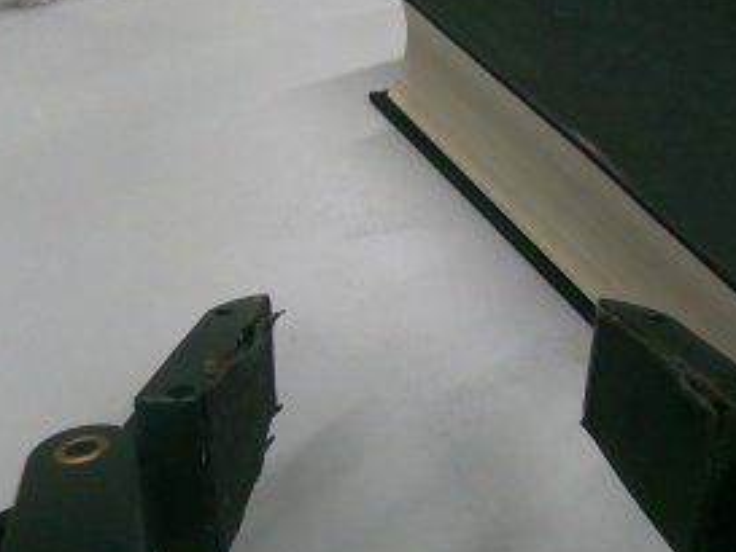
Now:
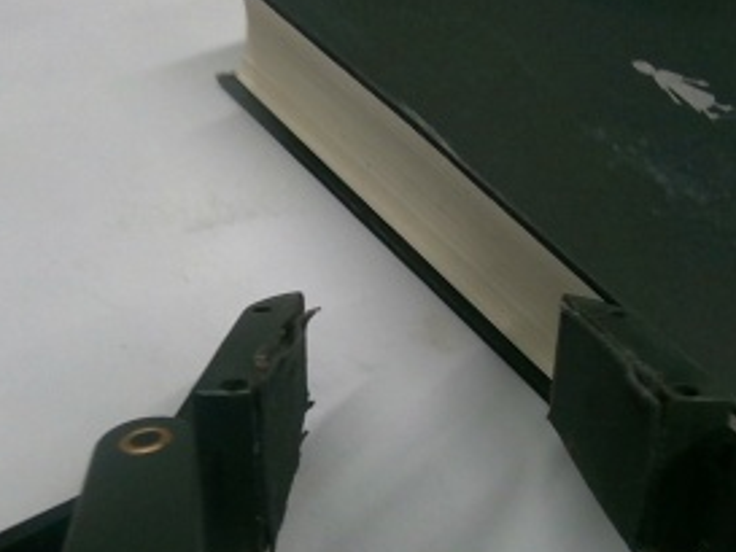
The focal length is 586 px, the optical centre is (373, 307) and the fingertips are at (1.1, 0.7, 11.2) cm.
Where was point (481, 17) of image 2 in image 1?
[644, 50]
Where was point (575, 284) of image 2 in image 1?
out of view
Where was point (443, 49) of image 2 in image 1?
[611, 80]
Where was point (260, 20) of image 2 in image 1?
[421, 42]
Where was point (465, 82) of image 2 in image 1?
[633, 113]
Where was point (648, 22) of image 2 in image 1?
out of view
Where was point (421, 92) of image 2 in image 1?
[589, 120]
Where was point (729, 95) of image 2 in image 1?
out of view
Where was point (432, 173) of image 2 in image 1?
[588, 197]
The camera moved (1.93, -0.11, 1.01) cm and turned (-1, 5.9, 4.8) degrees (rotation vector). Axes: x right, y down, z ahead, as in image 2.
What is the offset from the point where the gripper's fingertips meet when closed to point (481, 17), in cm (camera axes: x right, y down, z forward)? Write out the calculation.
In image 1: (644, 50)
Lens distortion: small
With the camera's turn undone = (644, 50) rotated by (1, -5.9, -4.8) degrees = (554, 29)
Parallax in x = 554 − 481 = 73 px
Pixels from centre = 554 − 373 = 181 px
Depth = (focal length × move right − pixels from centre × move ahead) ÷ parallax = (586 × 1.93 − 181 × 1.01) ÷ 73 = (1130.98 − 182.81) ÷ 73 = 948.17 ÷ 73 = 13.0 cm
Right of the camera = (x − centre x) × depth ÷ focal length = (481 − 373) × 13.0 ÷ 586 = 2.4 cm
Down from the camera = (y − centre y) × depth ÷ focal length = (17 − 307) × 13.0 ÷ 586 = -6.4 cm
From the fingertips = (right, down, depth) − fingertips = (2.4, -6.4, 13.0) − (1.1, 0.7, 11.2) = (1.3, -7.1, 1.8) cm
If I closed now, would that point be between the fingertips? no
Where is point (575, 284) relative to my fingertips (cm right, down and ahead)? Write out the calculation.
In image 1: out of view, so can't triangulate
Estimated depth ≈ 9.2 cm
Right of the camera = (x − centre x) × depth ÷ focal length = (575 − 373) × 9.2 ÷ 586 = 3.2 cm
Down from the camera = (y − centre y) × depth ÷ focal length = (284 − 307) × 9.2 ÷ 586 = -0.4 cm
From the fingertips = (right, down, depth) − fingertips = (3.2, -0.4, 9.2) − (1.1, 0.7, 11.2) = (2.1, -1.1, -2.0) cm
If I closed now, would that point be between the fingertips? maybe
